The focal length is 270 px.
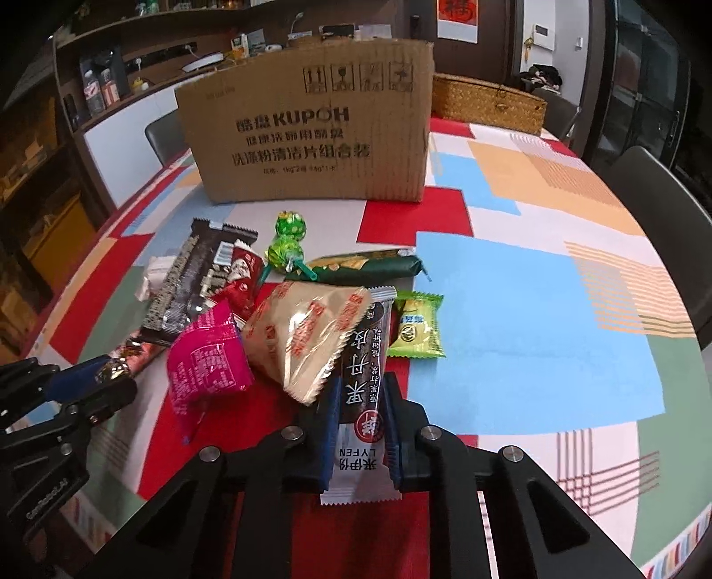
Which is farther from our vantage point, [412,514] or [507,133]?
[507,133]

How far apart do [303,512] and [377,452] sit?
2.19 inches

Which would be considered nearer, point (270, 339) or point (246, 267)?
point (270, 339)

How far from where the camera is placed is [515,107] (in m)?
0.39

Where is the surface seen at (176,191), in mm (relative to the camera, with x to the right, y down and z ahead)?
(-275, -173, 318)

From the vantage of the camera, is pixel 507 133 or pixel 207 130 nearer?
pixel 207 130

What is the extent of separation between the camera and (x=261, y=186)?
24.2cm

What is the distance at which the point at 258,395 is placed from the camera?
0.14m

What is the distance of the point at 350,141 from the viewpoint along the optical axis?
0.20 m

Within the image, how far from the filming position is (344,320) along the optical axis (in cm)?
11.5

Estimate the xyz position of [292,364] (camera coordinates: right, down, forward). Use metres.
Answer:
(-0.026, 0.022, 0.103)

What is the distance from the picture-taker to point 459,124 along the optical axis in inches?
16.34

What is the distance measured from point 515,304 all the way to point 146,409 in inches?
10.26

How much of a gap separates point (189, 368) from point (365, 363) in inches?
3.28

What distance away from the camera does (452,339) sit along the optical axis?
15.5cm

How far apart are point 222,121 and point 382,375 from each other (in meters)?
0.24

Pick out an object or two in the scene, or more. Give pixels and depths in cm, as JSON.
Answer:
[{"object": "small yellow-green sachet", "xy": [416, 328], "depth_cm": 14.5}, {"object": "long dark brown bar", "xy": [363, 388], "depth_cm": 10.3}, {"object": "crumpled pink packet", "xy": [207, 361], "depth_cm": 11.1}, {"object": "dark green tube pack", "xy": [365, 266], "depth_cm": 17.2}, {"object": "tan biscuit pouch", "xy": [303, 330], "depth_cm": 11.1}, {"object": "upright cardboard box", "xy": [307, 129], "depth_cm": 18.9}]

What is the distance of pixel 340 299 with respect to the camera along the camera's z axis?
122mm
